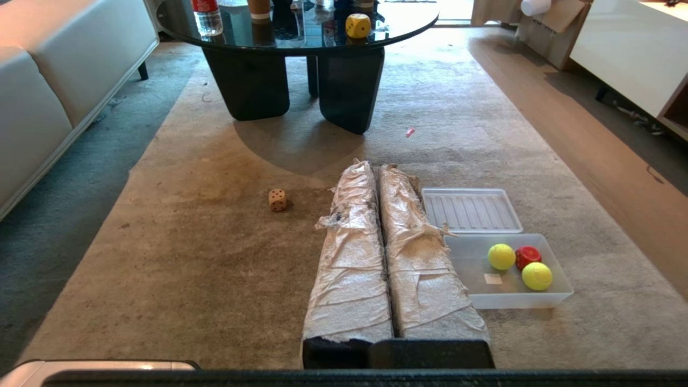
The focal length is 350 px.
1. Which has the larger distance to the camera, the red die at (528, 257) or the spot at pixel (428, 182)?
the spot at pixel (428, 182)
